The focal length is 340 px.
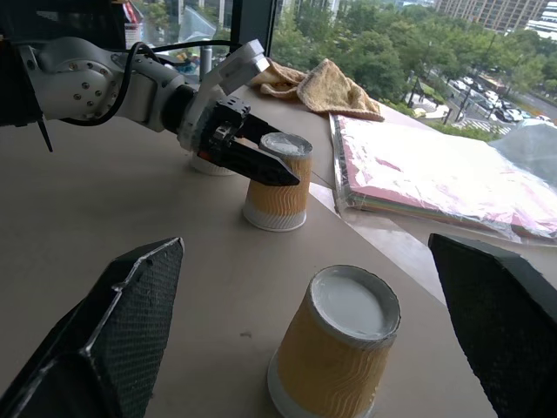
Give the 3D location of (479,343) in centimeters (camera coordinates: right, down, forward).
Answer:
(4.6, 3.0, 7.6)

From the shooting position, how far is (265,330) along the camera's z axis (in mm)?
240

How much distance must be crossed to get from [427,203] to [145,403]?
0.391m

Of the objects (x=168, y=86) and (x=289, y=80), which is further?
(x=289, y=80)

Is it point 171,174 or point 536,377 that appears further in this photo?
point 171,174

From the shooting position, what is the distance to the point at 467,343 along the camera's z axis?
0.080 m

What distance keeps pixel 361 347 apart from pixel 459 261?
0.310 ft

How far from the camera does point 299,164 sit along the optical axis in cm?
31.5

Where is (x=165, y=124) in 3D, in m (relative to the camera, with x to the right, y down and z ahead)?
(-0.104, -0.081, 0.332)

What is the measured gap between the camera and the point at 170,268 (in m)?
0.090

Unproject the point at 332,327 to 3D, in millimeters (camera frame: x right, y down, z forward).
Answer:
(29, 57, 165)

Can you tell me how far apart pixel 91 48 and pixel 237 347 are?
0.277 meters

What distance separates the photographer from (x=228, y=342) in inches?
9.04

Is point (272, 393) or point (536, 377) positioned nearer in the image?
point (536, 377)

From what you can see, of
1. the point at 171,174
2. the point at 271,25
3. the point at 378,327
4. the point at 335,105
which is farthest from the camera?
the point at 271,25

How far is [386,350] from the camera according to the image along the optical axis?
0.567 feet

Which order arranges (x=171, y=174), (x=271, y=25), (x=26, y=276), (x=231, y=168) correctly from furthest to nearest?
(x=271, y=25) → (x=171, y=174) → (x=231, y=168) → (x=26, y=276)

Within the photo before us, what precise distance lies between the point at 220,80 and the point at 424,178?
30.0cm

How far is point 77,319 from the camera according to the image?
6.1 centimetres

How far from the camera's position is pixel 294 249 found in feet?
1.043

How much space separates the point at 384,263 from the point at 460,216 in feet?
0.455

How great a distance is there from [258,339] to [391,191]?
0.843ft

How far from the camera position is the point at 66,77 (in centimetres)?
28.1
